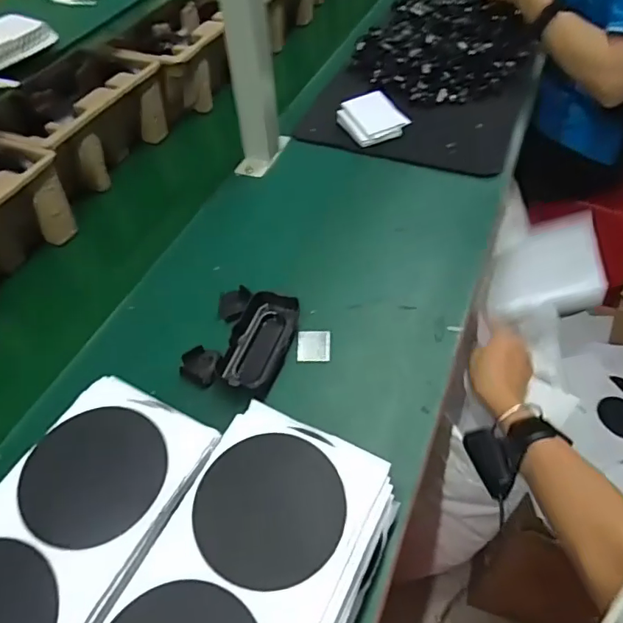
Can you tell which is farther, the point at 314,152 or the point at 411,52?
the point at 411,52

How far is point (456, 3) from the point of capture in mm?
951

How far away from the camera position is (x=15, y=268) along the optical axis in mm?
599

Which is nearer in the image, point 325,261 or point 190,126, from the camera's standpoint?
point 325,261

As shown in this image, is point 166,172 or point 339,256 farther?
point 166,172

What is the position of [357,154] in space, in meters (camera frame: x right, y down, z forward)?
(0.063, -0.216, 0.700)

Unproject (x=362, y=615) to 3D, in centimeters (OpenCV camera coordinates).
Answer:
(3.5, 20.9, 35.0)

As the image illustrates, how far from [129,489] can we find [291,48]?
96.3 cm

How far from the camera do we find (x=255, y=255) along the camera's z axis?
593mm

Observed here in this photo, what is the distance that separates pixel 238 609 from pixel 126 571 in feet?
0.233

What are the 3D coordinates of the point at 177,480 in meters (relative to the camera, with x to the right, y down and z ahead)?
(-0.089, 0.112, 0.338)

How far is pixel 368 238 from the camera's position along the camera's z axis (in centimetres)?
59.3

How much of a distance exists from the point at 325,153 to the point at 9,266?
1.391 ft

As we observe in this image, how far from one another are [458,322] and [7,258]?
51.2cm

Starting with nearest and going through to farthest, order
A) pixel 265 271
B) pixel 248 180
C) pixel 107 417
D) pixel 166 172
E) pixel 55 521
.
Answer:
pixel 55 521 < pixel 107 417 < pixel 265 271 < pixel 248 180 < pixel 166 172

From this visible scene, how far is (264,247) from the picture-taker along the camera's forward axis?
60.0cm

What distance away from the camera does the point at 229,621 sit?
11.05 inches

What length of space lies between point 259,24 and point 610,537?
1.980ft

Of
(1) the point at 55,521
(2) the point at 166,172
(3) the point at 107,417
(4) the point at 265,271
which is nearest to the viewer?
(1) the point at 55,521

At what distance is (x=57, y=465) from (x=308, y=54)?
980mm

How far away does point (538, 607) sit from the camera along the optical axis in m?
0.911

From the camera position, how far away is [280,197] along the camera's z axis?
653mm

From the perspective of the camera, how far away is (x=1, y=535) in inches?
12.54
